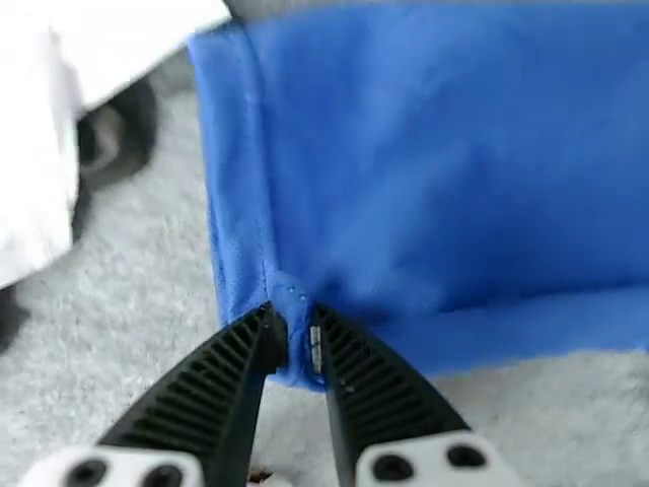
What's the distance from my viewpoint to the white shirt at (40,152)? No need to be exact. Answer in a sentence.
The depth of the white shirt at (40,152) is 7 inches.

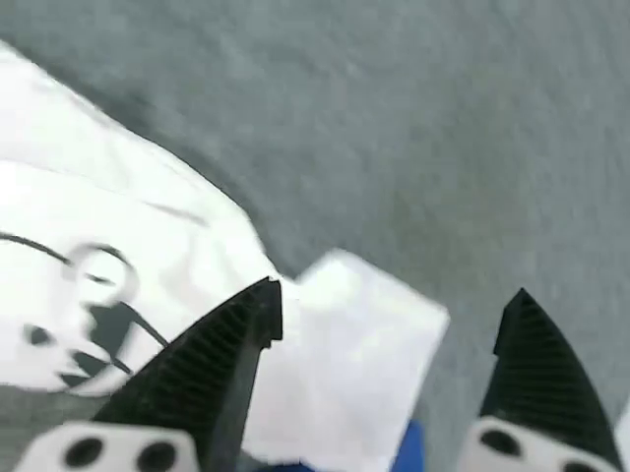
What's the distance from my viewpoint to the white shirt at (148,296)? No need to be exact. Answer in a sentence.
The depth of the white shirt at (148,296) is 9 inches.

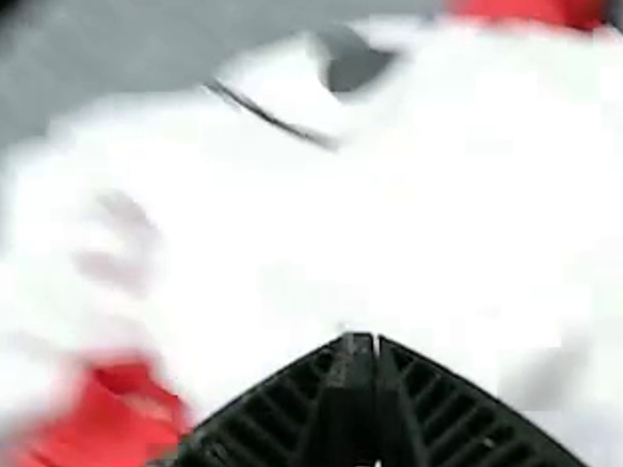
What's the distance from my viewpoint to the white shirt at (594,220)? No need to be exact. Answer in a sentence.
The depth of the white shirt at (594,220) is 10 inches.

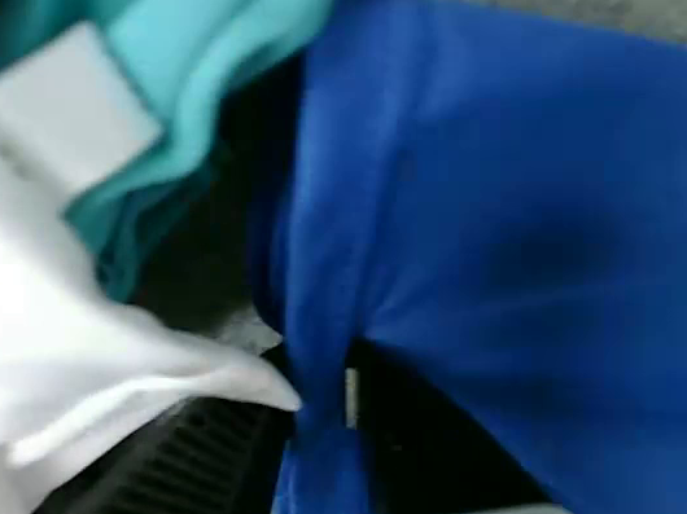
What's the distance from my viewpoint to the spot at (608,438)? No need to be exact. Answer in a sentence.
The depth of the spot at (608,438) is 5 inches.

